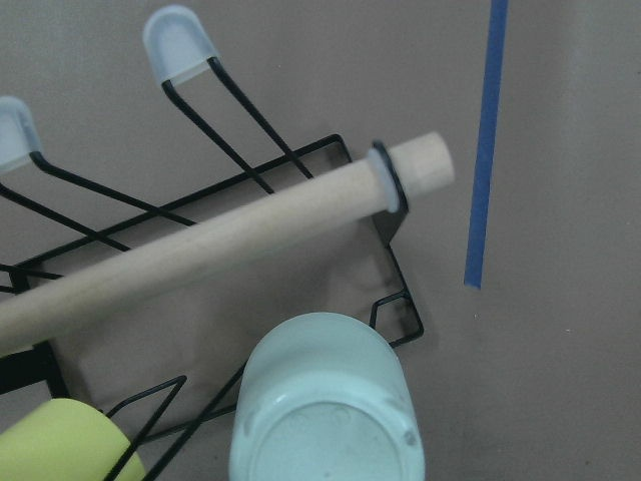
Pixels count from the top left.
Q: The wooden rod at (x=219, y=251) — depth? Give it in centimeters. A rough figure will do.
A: Around 11 centimeters.
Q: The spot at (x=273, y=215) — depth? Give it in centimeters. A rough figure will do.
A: Around 11 centimeters.
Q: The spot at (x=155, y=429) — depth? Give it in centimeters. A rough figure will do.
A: Around 29 centimeters.
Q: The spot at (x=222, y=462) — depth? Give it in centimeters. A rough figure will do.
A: Around 29 centimeters.
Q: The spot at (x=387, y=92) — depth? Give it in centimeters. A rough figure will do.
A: Around 30 centimeters.
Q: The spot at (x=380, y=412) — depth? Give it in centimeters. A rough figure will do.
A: Around 13 centimeters.
